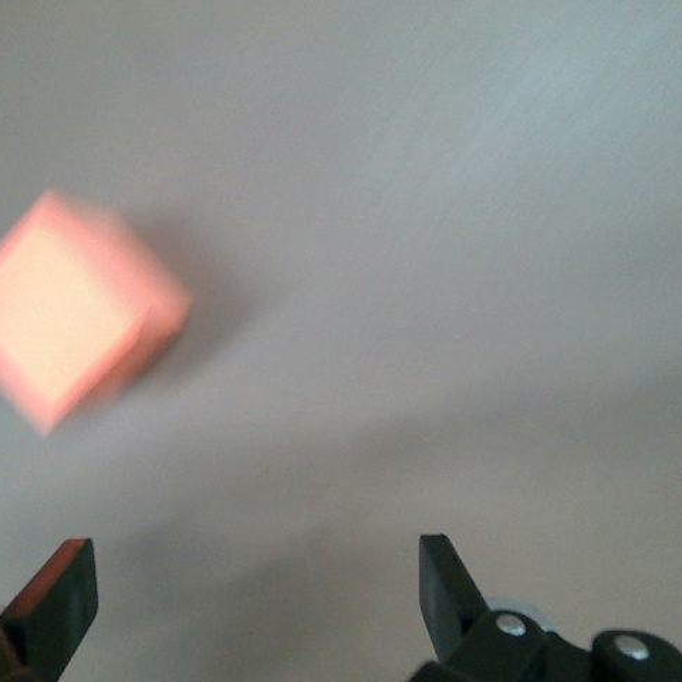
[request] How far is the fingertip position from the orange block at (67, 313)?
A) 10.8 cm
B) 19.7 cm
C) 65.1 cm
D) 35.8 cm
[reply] A)
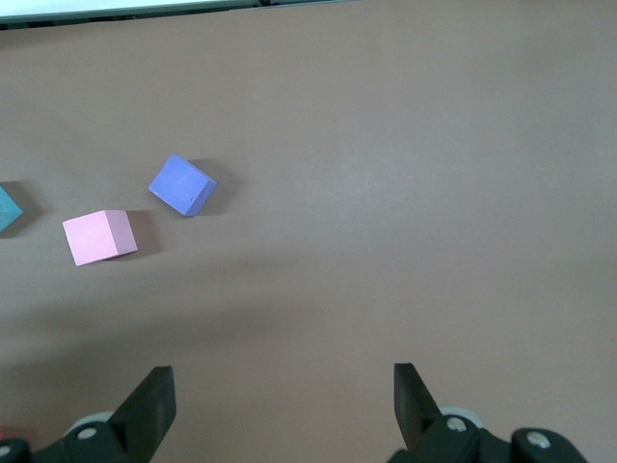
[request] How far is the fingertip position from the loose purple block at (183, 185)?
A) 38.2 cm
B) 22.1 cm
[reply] A)
